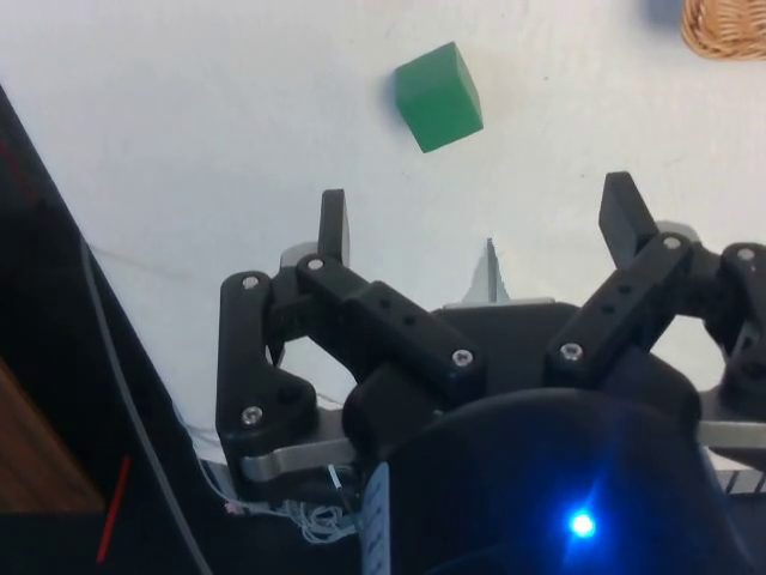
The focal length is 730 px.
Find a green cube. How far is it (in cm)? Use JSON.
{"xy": [439, 96], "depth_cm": 52.0}
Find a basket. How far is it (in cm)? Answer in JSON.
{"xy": [725, 34], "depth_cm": 47.7}
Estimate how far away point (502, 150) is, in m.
0.612
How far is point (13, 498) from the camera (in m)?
1.138
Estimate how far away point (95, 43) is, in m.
0.550
